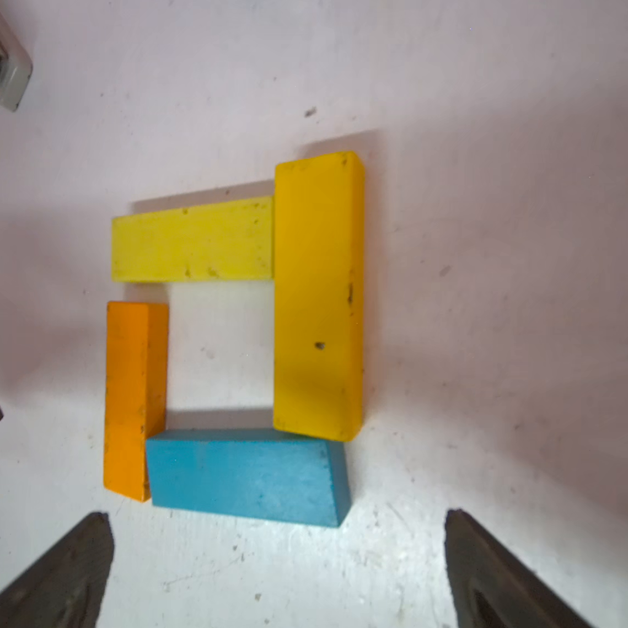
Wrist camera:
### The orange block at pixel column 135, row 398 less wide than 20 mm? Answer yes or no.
no

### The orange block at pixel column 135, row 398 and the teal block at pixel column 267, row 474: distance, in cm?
7.5 cm

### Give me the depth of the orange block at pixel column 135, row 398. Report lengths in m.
0.176 m

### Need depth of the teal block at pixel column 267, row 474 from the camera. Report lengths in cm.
14.3 cm

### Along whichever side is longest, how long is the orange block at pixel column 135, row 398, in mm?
88 mm

